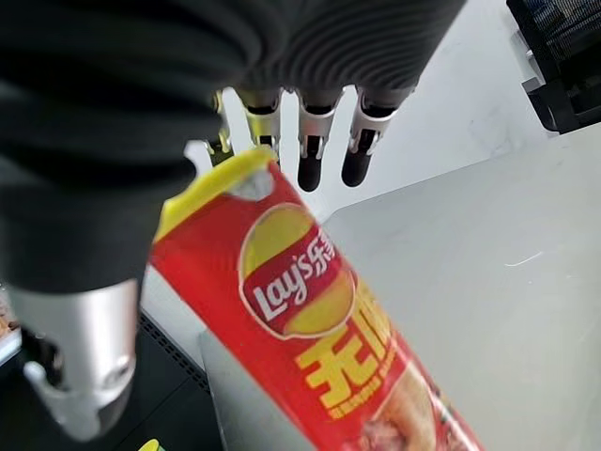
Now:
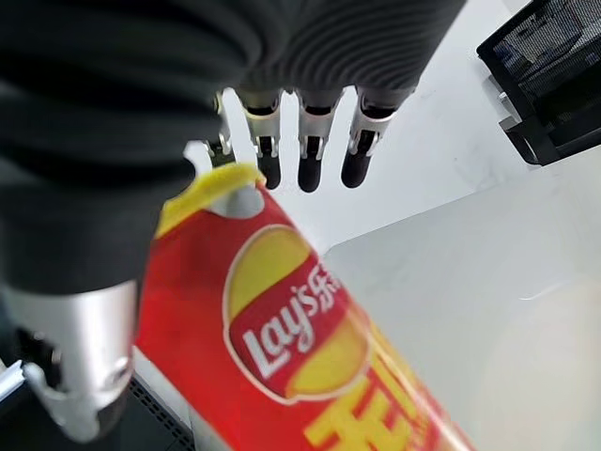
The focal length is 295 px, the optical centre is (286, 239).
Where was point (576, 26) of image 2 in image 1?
out of view
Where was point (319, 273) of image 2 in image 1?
[317, 244]
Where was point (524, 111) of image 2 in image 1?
[549, 73]
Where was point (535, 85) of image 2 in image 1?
[564, 45]
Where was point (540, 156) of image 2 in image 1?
[559, 123]
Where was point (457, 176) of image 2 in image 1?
[472, 139]
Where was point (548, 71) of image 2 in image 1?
[579, 31]
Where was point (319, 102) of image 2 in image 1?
on the gripper
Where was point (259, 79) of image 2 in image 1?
on the gripper
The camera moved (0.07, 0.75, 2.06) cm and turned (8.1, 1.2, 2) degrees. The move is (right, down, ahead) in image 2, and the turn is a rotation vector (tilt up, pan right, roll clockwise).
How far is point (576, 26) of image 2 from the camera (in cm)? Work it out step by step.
In image 1: out of view, so can't triangulate
Estimated depth ≈ 72.9 cm
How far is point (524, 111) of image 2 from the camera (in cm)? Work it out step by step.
In image 1: (549, 73)
Lens distortion: small
Corrected for the turn = (549, 73) rotated by (-8.1, -1.2, -2) degrees = (517, 118)
Parallax in x = 517 − 524 = -7 px, too small to triangulate
Estimated depth ≈ 81.3 cm
